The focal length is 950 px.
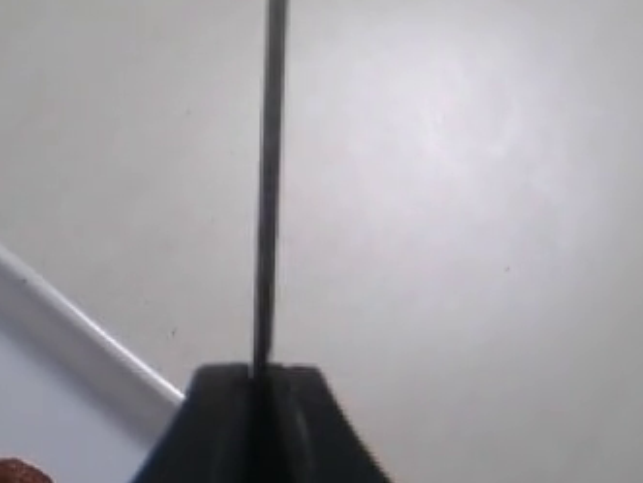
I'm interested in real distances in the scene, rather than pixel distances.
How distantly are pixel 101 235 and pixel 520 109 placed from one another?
0.284 m

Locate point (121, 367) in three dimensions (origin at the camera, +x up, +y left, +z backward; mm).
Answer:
(-43, 68, -325)

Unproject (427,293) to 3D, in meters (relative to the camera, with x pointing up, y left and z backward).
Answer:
(-0.023, -0.047, -0.435)

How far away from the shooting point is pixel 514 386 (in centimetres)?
43.7

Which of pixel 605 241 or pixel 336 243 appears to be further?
pixel 605 241

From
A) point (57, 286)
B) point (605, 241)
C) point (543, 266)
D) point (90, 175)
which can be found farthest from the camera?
point (605, 241)

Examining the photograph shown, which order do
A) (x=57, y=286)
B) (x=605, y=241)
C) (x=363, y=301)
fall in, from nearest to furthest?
(x=57, y=286) < (x=363, y=301) < (x=605, y=241)

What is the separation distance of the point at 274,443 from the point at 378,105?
392 millimetres

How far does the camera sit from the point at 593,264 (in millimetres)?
513

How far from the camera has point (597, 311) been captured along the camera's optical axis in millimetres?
496

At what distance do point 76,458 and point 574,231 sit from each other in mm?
309

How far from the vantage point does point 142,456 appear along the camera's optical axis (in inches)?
12.56

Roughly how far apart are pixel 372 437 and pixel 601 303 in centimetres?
17.7

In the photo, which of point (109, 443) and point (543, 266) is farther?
point (543, 266)

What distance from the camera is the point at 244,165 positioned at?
41.0 cm

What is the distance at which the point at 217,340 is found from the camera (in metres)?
0.360

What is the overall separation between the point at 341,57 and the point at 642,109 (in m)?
0.239

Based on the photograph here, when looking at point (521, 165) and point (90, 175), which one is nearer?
point (90, 175)

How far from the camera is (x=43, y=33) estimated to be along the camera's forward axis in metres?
0.383

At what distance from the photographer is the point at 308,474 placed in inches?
3.55

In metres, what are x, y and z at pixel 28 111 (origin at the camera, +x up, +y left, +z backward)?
(0.050, 0.113, -0.360)

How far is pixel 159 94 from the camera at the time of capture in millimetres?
402

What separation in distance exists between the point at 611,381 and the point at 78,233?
0.885ft
